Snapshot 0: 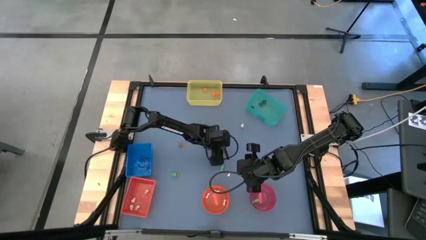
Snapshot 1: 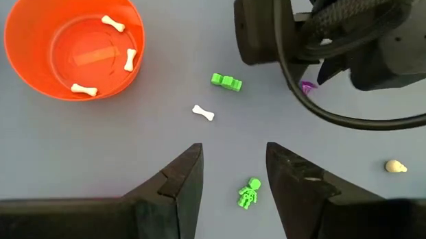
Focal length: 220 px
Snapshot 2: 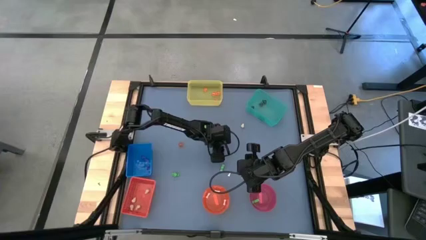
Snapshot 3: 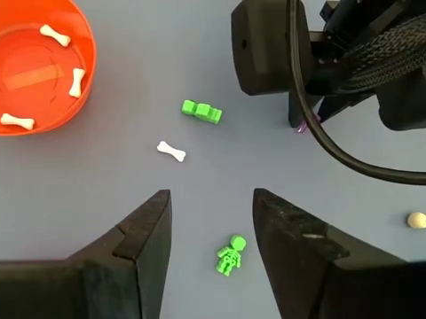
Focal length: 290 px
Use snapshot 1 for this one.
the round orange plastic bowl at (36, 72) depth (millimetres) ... 209
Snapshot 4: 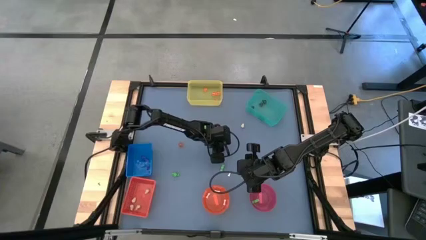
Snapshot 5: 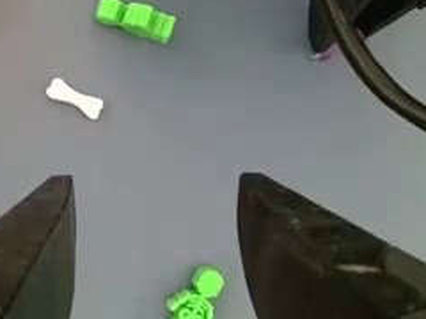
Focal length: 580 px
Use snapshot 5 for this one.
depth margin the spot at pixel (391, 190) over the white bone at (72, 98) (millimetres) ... 55
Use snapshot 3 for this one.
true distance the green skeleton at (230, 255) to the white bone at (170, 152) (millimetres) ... 102
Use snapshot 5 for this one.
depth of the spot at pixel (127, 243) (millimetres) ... 255
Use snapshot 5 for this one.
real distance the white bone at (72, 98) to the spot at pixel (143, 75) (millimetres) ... 35
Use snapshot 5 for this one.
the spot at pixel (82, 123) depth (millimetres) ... 250
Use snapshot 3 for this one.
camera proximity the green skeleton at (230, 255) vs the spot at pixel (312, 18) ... green skeleton at (230, 255)
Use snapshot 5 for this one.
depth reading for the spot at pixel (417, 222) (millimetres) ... 305
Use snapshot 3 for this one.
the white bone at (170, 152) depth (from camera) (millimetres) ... 252
